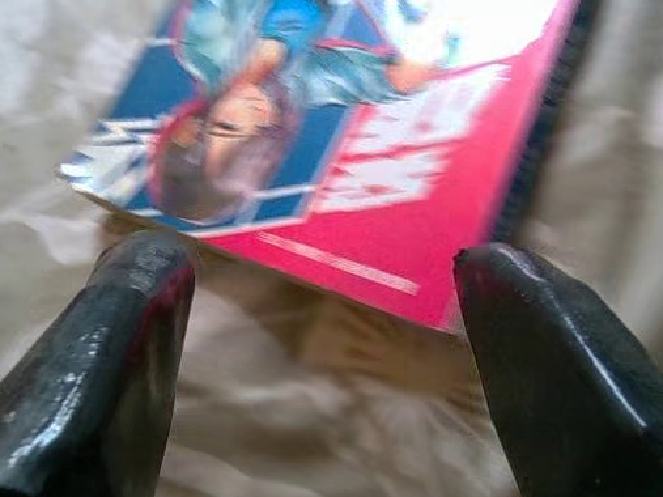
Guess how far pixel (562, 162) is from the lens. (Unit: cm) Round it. 13 cm
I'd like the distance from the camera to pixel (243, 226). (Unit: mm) 158 mm
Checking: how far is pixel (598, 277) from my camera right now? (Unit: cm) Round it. 12 cm
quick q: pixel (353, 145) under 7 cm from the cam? No
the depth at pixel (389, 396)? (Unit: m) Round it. 0.14 m
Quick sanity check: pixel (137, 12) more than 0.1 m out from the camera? Yes
